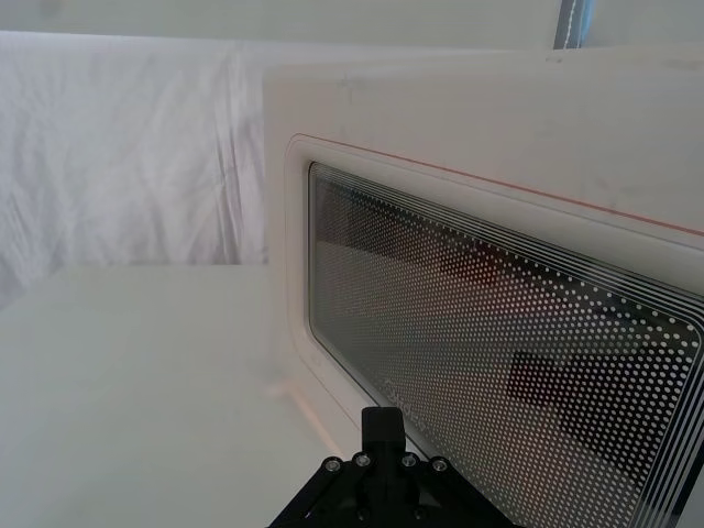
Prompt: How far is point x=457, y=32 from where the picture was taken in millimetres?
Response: Its depth is about 844 millimeters.

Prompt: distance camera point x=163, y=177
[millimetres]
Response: Depth: 632 millimeters.

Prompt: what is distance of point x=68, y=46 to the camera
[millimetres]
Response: The depth is 573 millimeters.

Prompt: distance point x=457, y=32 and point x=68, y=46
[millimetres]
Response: roughly 660 millimeters

